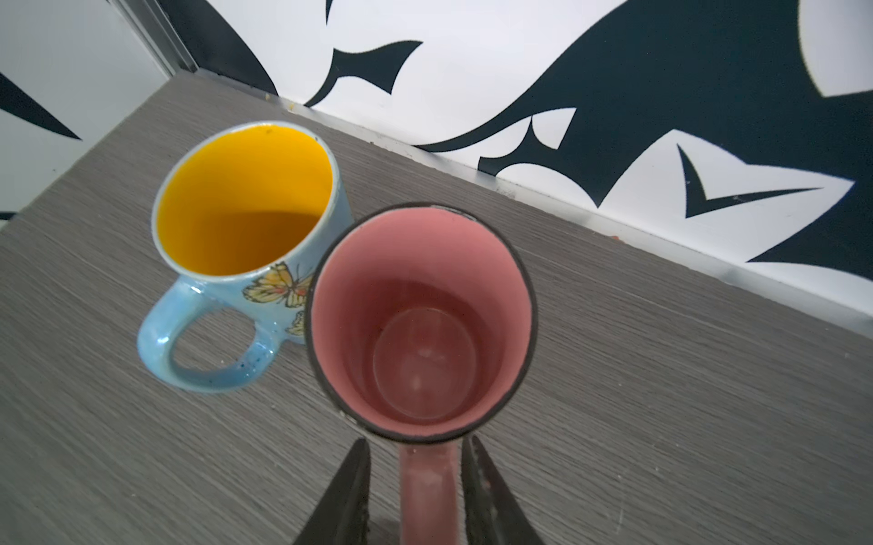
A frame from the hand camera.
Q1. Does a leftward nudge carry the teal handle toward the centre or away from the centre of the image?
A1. away from the centre

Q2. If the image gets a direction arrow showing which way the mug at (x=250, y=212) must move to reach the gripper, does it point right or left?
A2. right

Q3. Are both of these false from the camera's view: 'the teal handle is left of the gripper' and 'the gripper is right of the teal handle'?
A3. no

